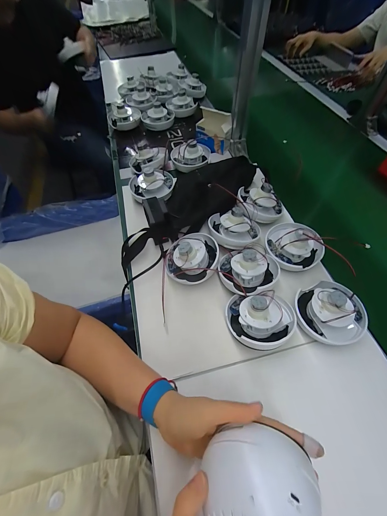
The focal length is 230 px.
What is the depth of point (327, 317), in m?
0.345
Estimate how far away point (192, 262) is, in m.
0.415
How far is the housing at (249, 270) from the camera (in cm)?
42.2
